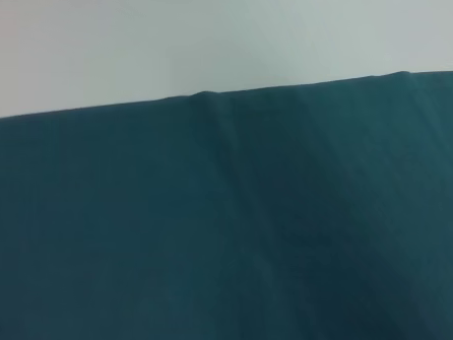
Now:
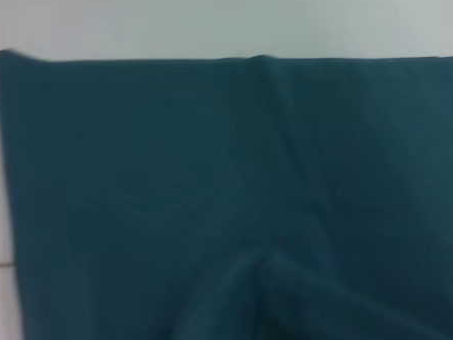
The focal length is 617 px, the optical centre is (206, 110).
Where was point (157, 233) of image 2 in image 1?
[108, 288]
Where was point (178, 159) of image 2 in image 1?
[125, 208]
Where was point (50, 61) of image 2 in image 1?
out of view
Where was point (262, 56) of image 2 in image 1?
[204, 92]
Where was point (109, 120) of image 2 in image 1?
[53, 175]
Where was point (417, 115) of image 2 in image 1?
[359, 137]
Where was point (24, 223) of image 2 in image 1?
out of view
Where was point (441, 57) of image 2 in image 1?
[378, 76]
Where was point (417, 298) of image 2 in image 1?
[369, 324]
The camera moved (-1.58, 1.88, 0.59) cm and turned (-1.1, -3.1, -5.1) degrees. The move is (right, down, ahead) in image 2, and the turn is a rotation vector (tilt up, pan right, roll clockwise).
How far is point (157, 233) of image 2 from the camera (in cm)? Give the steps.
Match in image 1: (108, 288)
Lens distortion: small
Without the rotation = (108, 288) rotated by (1.1, 3.1, 5.1) degrees = (128, 266)
Disparity in y = 266 − 233 = 33 px
Pixels from centre = 266 − 110 = 156 px
Depth = (focal length × move down − pixels from centre × move ahead) / disparity = (617 × 1.88 − 156 × 0.59) / 33 = (1159.96 − 92.04) / 33 = 1067.92 / 33 = 32.4 cm
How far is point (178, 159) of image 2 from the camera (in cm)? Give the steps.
Match in image 1: (125, 208)
Lens distortion: small
Without the rotation = (125, 208) rotated by (1.1, 3.1, 5.1) degrees = (151, 189)
Disparity in y = 189 − 159 = 30 px
Pixels from centre = 189 − 110 = 79 px
Depth = (focal length × move down − pixels from centre × move ahead) / disparity = (617 × 1.88 − 79 × 0.59) / 30 = (1159.96 − 46.61) / 30 = 1113.35 / 30 = 37.1 cm
